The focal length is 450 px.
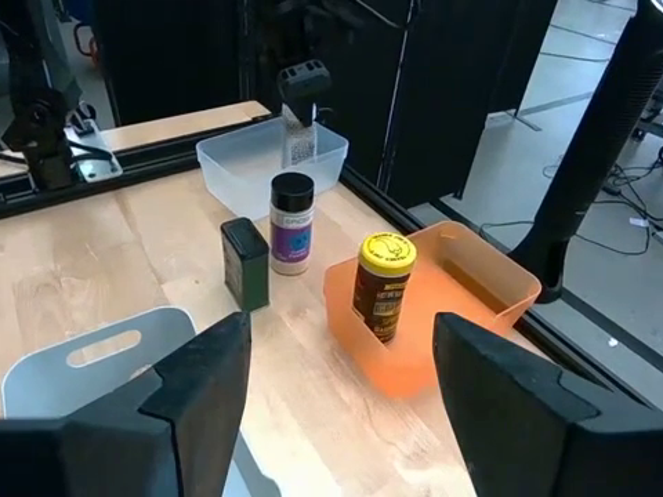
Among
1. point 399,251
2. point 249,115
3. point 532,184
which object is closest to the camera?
point 399,251

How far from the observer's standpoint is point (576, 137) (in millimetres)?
1418

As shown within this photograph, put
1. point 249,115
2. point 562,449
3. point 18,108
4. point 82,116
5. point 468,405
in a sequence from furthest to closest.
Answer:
point 249,115 > point 82,116 > point 18,108 > point 468,405 > point 562,449

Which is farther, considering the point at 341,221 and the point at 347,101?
the point at 347,101

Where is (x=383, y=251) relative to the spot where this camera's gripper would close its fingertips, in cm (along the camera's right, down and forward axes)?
(4.1, -1.6, 28.0)

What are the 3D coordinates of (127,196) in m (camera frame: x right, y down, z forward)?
(-0.282, -0.071, 0.597)

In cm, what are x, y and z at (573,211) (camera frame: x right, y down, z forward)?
(78.7, -11.9, 151.2)

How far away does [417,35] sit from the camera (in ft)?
4.982

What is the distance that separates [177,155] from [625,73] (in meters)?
1.234

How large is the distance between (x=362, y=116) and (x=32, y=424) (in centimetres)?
165.1

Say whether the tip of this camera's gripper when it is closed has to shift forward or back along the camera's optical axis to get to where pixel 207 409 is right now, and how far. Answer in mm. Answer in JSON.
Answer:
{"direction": "back", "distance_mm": 39}

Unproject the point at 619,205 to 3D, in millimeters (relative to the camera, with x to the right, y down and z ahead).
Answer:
(1418, -215, 2302)

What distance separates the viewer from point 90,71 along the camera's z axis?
2.750 meters

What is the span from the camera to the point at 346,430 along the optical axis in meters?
0.380

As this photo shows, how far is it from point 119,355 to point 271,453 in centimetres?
14.7

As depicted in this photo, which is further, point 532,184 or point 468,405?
point 532,184

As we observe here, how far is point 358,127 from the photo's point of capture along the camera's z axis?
1.626 m

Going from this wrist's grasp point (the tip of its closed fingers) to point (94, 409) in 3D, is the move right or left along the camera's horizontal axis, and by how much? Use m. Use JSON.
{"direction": "left", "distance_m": 0.035}

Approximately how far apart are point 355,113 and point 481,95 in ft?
2.060

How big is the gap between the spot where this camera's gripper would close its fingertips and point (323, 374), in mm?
325

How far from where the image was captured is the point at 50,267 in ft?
1.589

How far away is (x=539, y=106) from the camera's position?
10.463ft

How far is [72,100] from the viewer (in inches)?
20.34

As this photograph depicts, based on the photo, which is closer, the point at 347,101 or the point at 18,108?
the point at 18,108

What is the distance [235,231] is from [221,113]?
1.472 feet

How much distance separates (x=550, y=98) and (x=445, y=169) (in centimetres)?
182.3

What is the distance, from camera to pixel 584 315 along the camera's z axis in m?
1.695
